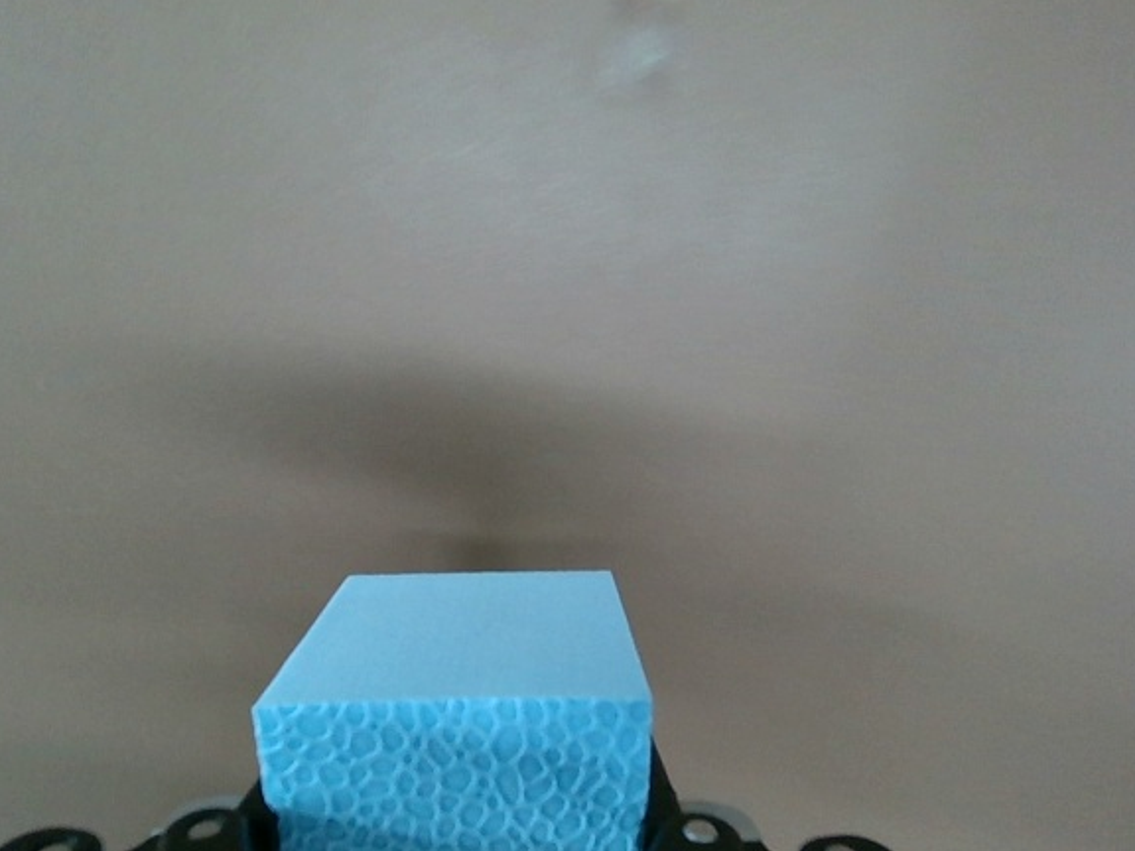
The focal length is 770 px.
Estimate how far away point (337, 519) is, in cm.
26.2
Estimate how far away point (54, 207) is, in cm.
23.6
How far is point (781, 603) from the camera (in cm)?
27.1
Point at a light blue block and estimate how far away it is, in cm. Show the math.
Position in the image: (452, 731)
Edge pixels: (259, 750), (647, 750)
Apparent size = 647 − 259 = 388 px
True size ≈ 5.9 cm
Depth = focal length × true size ÷ apparent size = 770 × 5.9 ÷ 388 = 11.7 cm
